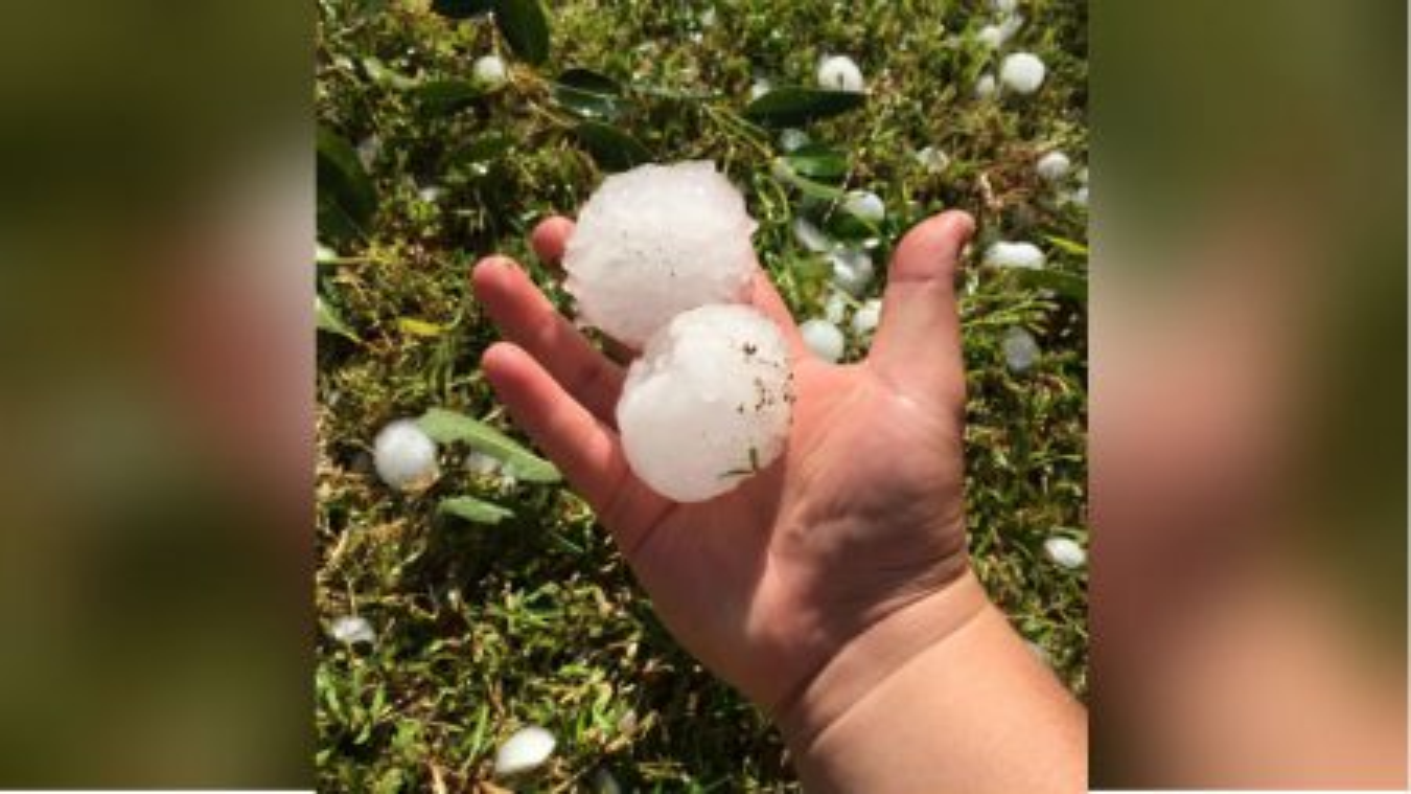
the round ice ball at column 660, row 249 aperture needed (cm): 5.3
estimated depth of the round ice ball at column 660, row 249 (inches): 20.6
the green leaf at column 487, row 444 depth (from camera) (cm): 58.3
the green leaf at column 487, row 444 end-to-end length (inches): 1.8
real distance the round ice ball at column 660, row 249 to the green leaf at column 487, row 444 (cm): 9.6
